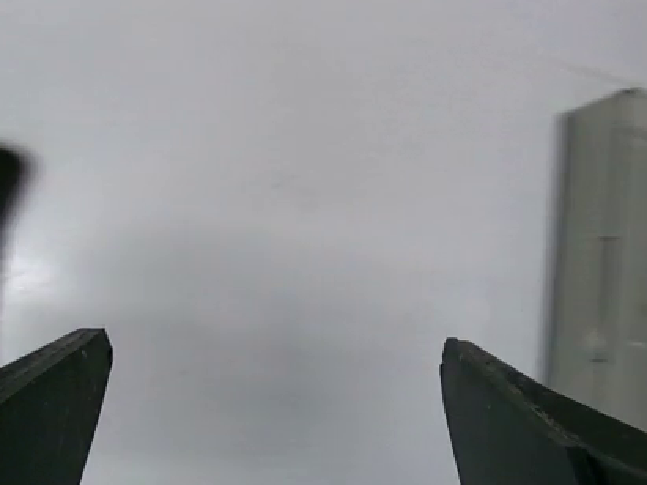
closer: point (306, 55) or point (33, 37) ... Point (33, 37).
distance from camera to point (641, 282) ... 42.5 centimetres.
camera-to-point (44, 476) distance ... 11.0 centimetres.
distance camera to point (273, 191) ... 33.6 centimetres.
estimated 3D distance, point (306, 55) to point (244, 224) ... 10.1 centimetres.
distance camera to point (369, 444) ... 34.6 centimetres.
